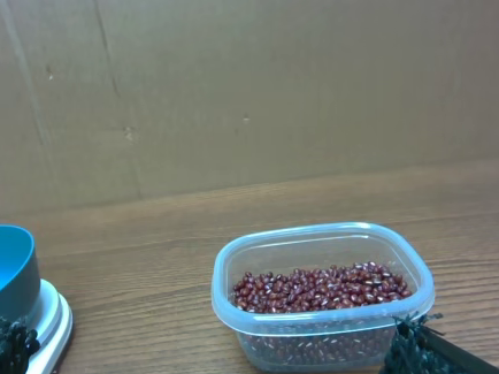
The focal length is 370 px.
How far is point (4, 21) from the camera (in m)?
0.544
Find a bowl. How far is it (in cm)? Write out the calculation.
Location: (327, 341)
Edges: (213, 308), (433, 287)
Size in pixels = sqrt((433 - 213)**2 + (308 - 287)**2) = 221 px
Real size ~ 15.2 cm
Distance = focal length * real size / size in pixels = 370 * 15.2 / 221 = 25.4 cm
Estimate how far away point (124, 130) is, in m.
0.606
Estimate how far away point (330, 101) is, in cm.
57.3
